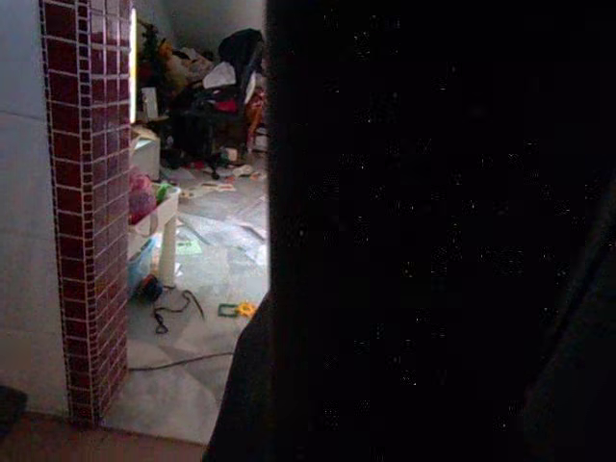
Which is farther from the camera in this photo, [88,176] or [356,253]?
[88,176]

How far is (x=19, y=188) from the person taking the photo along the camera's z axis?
0.695 meters

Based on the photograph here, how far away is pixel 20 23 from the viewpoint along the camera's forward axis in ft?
1.902

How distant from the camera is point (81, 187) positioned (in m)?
0.681

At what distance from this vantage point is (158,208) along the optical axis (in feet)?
3.861

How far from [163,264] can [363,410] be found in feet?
4.770

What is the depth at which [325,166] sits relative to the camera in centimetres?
5.2

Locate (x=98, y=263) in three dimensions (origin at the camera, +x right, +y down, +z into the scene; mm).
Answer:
(-414, 68, 773)

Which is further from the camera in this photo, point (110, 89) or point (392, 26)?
point (110, 89)

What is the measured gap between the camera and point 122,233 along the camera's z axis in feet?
2.840

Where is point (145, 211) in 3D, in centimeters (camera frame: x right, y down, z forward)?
(-45.0, -4.9, 108.6)

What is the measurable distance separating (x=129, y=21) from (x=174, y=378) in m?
0.890

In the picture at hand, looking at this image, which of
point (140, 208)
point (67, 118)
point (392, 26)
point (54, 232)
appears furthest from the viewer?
point (140, 208)

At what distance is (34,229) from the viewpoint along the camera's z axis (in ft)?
2.389

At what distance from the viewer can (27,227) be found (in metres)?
0.728

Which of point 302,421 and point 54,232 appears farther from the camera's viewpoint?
point 54,232

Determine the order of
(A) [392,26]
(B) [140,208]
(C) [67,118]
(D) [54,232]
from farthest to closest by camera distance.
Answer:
(B) [140,208], (D) [54,232], (C) [67,118], (A) [392,26]

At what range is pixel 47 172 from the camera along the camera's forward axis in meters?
0.677

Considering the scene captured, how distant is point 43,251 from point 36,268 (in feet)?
0.152

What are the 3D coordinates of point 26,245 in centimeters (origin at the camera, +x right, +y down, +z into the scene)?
(-53.5, 3.2, 74.6)

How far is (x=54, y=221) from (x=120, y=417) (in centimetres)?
54.1

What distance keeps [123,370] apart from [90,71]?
2.480ft

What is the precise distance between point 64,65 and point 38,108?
87 mm
